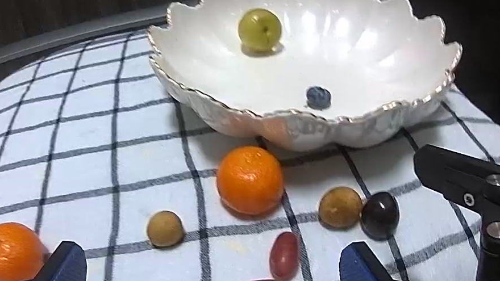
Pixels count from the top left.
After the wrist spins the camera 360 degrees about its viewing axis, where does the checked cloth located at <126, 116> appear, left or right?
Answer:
left
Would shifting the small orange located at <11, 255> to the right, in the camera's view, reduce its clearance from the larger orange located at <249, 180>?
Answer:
yes
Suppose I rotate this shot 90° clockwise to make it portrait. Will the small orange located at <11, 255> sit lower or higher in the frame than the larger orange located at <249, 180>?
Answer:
higher
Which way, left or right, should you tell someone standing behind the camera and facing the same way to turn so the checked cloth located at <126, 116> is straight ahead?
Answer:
left
